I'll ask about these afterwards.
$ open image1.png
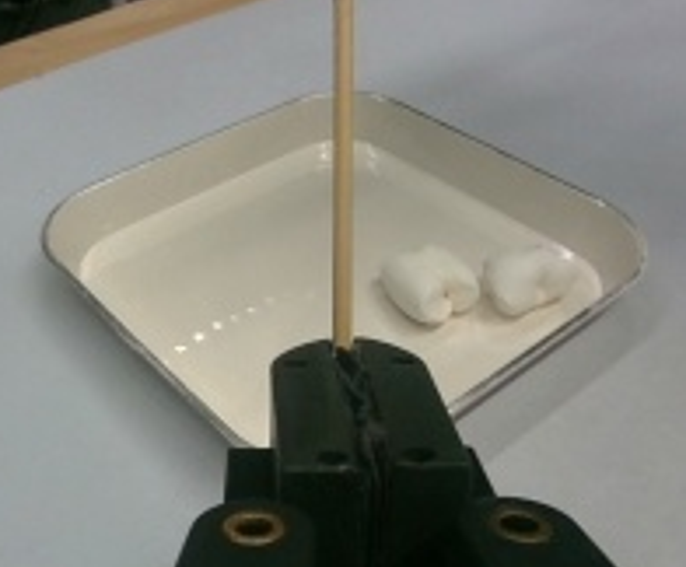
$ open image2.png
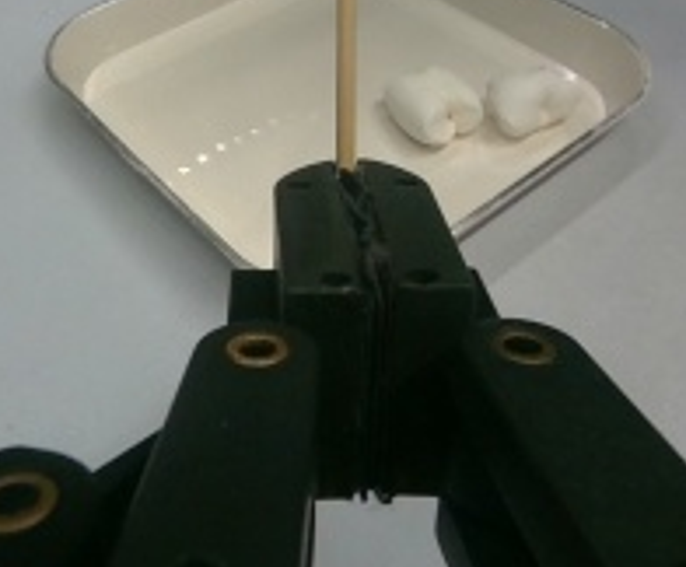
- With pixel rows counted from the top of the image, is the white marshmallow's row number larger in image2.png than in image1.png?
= no
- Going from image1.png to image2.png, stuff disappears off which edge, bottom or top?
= top
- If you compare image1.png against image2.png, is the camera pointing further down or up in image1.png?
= up
